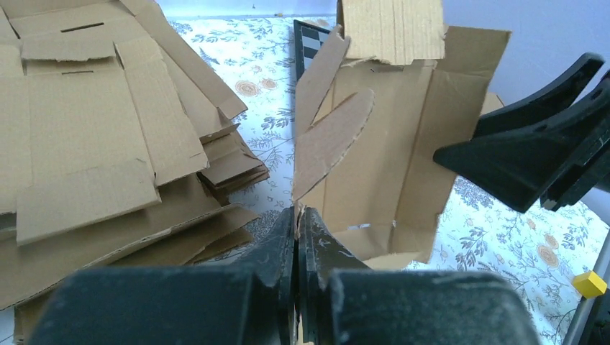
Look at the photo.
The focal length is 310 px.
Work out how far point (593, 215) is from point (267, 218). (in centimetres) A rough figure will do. The distance is about 65 cm.
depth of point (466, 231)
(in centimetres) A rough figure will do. That's 45 cm.
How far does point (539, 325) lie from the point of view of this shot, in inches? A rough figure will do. About 15 in from the camera.
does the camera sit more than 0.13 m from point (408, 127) yes
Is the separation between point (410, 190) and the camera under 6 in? no
